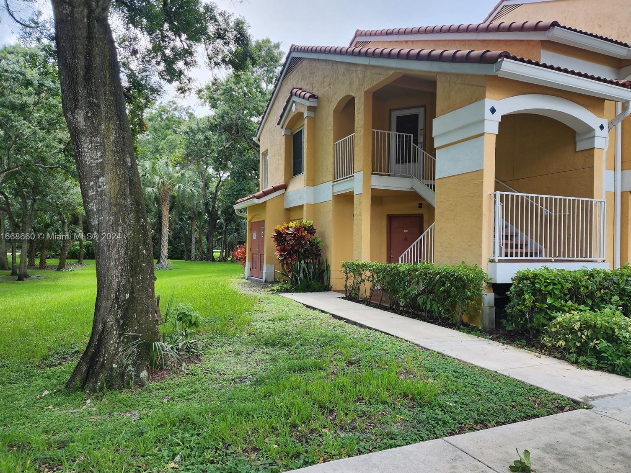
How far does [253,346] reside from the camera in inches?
240

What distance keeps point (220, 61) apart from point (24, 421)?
7.80 m

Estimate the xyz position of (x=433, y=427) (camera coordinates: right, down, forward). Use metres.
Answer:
(0.99, 1.60, 3.32)

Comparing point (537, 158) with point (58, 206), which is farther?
point (58, 206)

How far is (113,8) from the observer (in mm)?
7726

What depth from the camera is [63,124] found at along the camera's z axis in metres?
15.3

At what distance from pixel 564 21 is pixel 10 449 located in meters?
15.5

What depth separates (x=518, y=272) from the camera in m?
6.61

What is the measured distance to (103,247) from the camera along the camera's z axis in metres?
4.56

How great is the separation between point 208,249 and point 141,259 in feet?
101

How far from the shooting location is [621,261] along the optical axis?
31.7 feet

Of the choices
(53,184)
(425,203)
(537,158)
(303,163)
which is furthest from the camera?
(53,184)

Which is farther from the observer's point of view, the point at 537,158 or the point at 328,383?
the point at 537,158

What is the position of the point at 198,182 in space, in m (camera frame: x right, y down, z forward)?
(-8.90, -4.12, 30.55)

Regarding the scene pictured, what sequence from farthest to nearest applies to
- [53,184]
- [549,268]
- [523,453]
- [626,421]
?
[53,184], [549,268], [626,421], [523,453]

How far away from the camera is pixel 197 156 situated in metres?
27.4

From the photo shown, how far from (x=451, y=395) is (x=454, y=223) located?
14.9 ft

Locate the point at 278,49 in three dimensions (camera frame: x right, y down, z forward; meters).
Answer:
(-2.66, -13.30, 28.47)

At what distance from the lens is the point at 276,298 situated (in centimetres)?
1126

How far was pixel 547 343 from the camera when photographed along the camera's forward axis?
578cm

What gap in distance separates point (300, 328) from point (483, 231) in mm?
3696

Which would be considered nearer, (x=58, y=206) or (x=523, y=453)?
(x=523, y=453)

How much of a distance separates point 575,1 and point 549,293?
10296 mm
